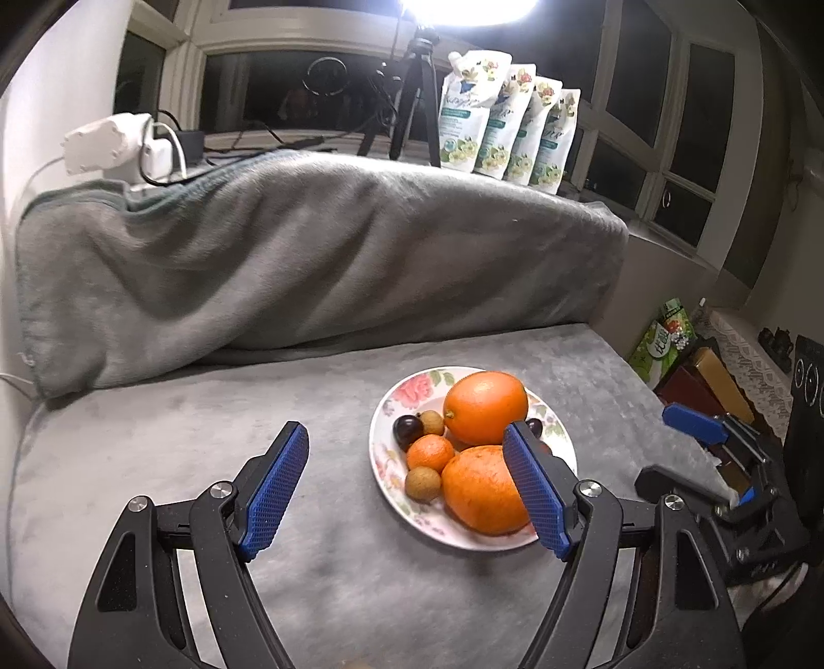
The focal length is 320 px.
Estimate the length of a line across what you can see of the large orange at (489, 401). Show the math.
True span: about 6.9 cm
Opposite edges: (455, 436), (514, 376)
Span in pixels = sqrt((514 - 455)^2 + (436 - 376)^2) = 84 px
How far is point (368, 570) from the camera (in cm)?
17.3
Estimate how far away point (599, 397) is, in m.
0.352
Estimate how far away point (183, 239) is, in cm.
20.1
